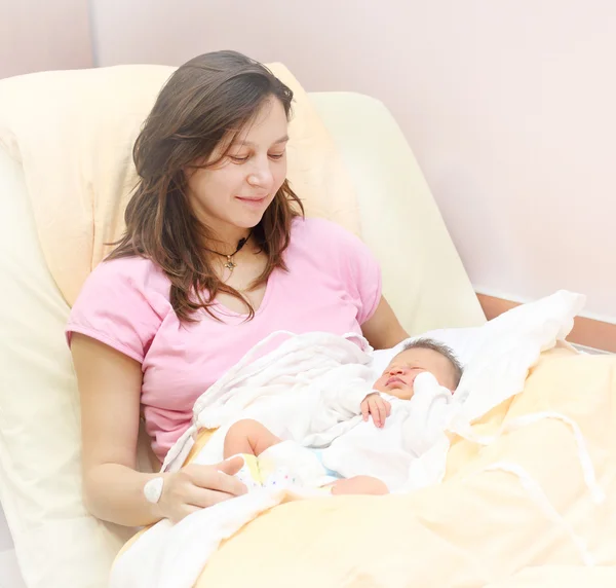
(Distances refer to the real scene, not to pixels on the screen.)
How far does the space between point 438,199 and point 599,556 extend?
1.30 metres

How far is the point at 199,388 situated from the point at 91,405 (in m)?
0.16

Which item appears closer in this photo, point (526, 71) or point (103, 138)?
point (103, 138)

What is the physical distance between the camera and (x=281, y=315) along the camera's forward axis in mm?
1366

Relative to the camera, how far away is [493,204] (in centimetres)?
193

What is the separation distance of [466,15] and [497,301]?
64 centimetres

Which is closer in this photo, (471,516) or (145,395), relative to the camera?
(471,516)

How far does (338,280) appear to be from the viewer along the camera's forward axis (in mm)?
1479

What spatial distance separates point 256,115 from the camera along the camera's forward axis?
1271 mm

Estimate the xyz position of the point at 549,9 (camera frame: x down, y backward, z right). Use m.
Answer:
(-0.57, -1.71, 0.49)

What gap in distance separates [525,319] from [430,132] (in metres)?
0.87

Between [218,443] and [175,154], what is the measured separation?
44 centimetres

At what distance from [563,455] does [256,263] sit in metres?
0.65

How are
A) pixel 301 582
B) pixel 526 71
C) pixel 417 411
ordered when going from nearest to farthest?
pixel 301 582, pixel 417 411, pixel 526 71

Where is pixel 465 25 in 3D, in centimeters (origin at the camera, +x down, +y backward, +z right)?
(-60, -188, 35)

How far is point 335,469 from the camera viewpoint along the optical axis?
1.10 metres

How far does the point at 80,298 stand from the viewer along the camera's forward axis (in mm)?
1274

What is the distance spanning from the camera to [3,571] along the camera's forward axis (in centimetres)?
131

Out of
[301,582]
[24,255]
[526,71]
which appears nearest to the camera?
[301,582]

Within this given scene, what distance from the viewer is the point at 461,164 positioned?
77.9 inches

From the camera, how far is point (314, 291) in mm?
1429

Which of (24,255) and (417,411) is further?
(24,255)

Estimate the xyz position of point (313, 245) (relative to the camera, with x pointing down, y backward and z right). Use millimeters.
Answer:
(-86, -1490, 10)
